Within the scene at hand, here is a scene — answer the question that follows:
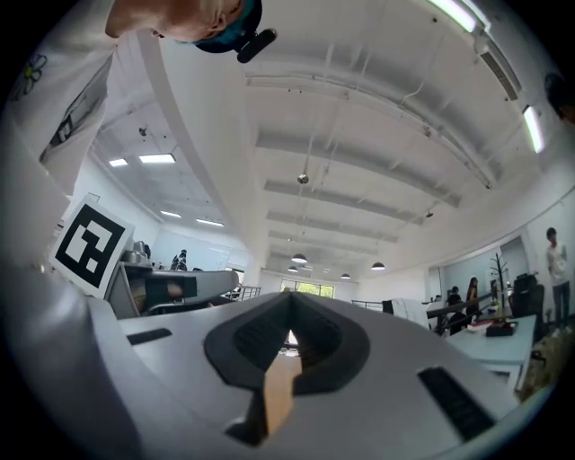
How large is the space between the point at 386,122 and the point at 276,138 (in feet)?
6.511

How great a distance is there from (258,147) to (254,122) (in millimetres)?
495

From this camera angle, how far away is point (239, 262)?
5.574m

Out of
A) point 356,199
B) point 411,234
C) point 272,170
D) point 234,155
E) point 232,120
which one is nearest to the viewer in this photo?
point 232,120

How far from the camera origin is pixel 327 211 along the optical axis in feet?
14.063

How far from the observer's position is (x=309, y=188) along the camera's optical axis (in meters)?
3.537

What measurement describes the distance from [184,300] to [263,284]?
7.312m

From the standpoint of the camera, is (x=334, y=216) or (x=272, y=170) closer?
(x=272, y=170)

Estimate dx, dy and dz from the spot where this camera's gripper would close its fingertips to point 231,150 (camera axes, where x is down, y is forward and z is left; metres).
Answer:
(-1.187, 1.674, 0.870)

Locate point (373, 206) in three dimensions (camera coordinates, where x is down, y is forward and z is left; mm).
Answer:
(-603, 3635, -2447)

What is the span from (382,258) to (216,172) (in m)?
6.771

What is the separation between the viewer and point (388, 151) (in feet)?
6.742

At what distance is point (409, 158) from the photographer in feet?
6.624

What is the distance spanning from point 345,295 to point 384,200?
219.58 inches

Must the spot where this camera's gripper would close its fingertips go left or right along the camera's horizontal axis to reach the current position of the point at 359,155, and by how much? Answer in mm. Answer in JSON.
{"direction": "right", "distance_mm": 1377}

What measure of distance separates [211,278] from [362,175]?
337.7cm

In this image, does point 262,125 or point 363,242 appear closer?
point 262,125

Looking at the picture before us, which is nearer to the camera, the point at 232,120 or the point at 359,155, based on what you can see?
the point at 232,120

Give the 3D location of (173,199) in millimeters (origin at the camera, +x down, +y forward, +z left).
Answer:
(-1292, 5160, 5442)

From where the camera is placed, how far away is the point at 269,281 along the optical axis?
6.782 metres

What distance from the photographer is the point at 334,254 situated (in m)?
6.591

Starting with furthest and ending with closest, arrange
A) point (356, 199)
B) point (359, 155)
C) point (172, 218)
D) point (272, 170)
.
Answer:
point (172, 218)
point (356, 199)
point (272, 170)
point (359, 155)

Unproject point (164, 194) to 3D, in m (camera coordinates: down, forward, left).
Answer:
(-1.491, 4.906, 5.818)

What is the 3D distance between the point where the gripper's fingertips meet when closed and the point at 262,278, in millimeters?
7360

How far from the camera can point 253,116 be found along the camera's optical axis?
1.930m

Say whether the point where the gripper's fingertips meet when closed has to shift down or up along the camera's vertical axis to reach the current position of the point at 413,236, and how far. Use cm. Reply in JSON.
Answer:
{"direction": "down", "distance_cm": 32.4}

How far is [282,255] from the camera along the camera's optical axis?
7.278 m
